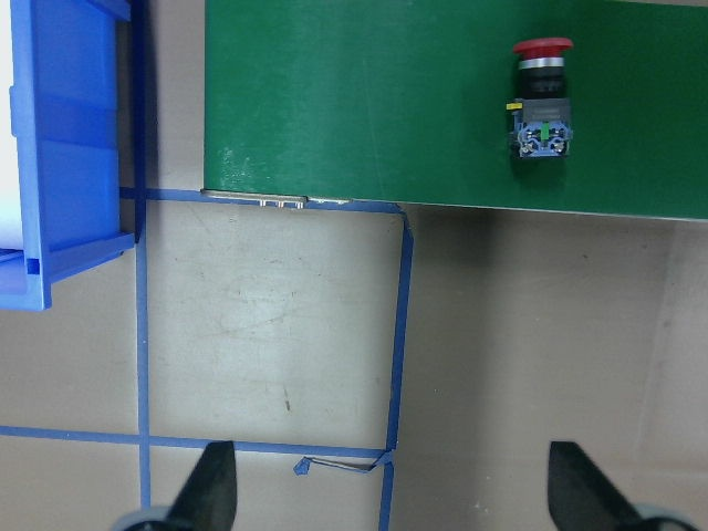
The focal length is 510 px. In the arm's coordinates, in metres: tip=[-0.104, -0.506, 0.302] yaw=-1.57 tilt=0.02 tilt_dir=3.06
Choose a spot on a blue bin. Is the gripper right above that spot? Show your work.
Blue bin: pixel (62, 94)
Going straight down, the gripper lands at: (373, 283)
Offset right in the picture ≈ -0.214 m
Offset up in the picture ≈ 0.153 m
Picture right, in the arm's axes = (cos(yaw), sin(yaw)) = (cos(-1.57), sin(-1.57)) = (0.001, -1.000)
Picture up, in the arm's axes = (-sin(yaw), cos(yaw)) = (1.000, 0.001)
Move = offset right × picture right + offset up × picture up = -0.214 × (0.001, -1.000) + 0.153 × (1.000, 0.001) = (0.153, 0.214) m
Goal = tip + move = (-0.104, -0.506) + (0.153, 0.214) = (0.049, -0.292) m
Length of the move = √(0.153² + 0.214²) = 0.263 m
Lined up (within 0.02 m)? 0.263 ≥ 0.02, so no
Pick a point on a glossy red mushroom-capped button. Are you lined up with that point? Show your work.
Glossy red mushroom-capped button: pixel (549, 47)
Going straight down, the gripper lands at: (373, 283)
Offset right in the picture ≈ 0.118 m
Offset up in the picture ≈ 0.176 m
Picture right, in the arm's axes = (cos(yaw), sin(yaw)) = (cos(-1.57), sin(-1.57)) = (0.001, -1.000)
Picture up, in the arm's axes = (-sin(yaw), cos(yaw)) = (1.000, 0.001)
Move = offset right × picture right + offset up × picture up = 0.118 × (0.001, -1.000) + 0.176 × (1.000, 0.001) = (0.176, -0.118) m
Goal = tip + move = (-0.104, -0.506) + (0.176, -0.118) = (0.072, -0.624) m
Length of the move = √(0.176² + (-0.118)²) = 0.212 m
Lined up (within 0.02 m)? 0.212 ≥ 0.02, so no
